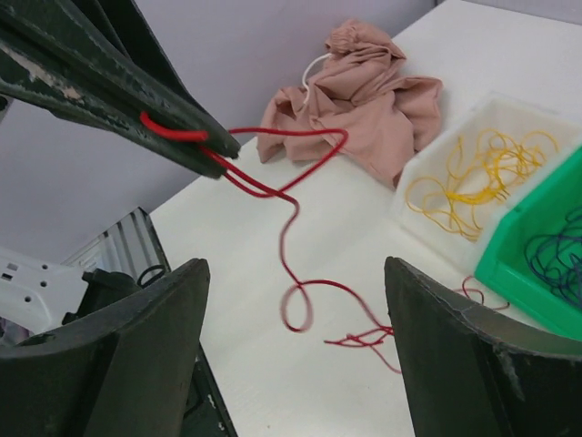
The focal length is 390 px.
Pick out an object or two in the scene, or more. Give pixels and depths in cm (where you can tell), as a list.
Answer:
- red cable (283, 228)
- white bin (542, 116): 40.0 cm
- table (296, 396): 40.5 cm
- green bin (531, 217): 35.4 cm

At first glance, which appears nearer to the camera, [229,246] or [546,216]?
[546,216]

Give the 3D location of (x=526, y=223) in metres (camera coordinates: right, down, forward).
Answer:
(0.215, 0.005, 0.354)

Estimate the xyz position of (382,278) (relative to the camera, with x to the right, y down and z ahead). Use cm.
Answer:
(10.5, 6.8, 44.9)

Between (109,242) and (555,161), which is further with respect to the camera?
(109,242)

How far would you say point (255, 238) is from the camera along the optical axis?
56.5 centimetres

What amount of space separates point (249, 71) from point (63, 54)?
639 mm

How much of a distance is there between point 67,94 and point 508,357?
0.369 feet

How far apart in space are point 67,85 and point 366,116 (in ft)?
1.695

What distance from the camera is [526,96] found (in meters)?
0.524

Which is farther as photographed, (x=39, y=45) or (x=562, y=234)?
(x=562, y=234)

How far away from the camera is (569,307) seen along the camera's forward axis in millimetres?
313

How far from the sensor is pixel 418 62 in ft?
2.172

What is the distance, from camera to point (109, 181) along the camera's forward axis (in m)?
0.687

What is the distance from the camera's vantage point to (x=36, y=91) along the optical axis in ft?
0.322

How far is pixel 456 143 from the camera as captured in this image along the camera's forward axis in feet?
1.437

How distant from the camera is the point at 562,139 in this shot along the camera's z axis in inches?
15.35

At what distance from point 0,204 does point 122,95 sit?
26.09 inches
